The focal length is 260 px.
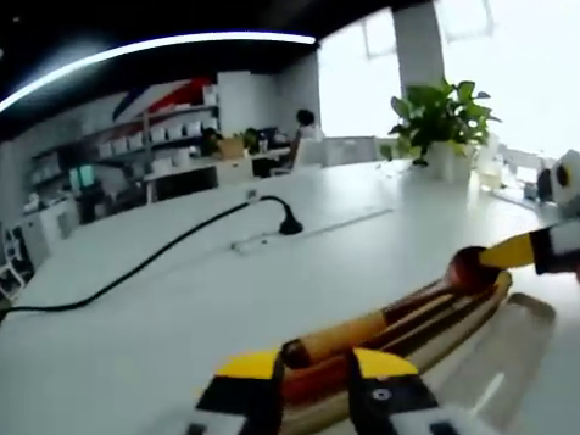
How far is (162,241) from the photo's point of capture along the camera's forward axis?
0.411m

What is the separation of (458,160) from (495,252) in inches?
24.31

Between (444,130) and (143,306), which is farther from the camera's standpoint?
(444,130)

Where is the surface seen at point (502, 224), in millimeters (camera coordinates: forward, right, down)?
(330, 368, 4)

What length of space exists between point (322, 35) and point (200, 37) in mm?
1915

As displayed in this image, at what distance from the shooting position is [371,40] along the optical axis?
2.657 m

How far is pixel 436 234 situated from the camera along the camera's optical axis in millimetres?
324

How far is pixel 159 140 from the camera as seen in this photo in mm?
3982

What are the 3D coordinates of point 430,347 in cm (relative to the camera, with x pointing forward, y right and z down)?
(12.2, 8.4, 7.8)

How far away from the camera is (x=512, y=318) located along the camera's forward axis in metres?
0.137

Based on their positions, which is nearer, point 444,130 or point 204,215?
point 204,215

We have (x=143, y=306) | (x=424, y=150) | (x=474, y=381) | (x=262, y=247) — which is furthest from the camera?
(x=424, y=150)

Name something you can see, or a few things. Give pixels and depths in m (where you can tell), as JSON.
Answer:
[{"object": "wooden spoon", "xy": [408, 310], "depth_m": 0.154}, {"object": "cable", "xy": [140, 265]}, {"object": "table", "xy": [165, 316], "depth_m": 0.210}]

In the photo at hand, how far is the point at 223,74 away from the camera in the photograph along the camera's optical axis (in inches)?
172.04

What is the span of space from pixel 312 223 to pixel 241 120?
4756 millimetres

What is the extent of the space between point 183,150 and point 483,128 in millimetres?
2703

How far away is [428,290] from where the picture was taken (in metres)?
0.171

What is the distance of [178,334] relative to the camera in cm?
18.5
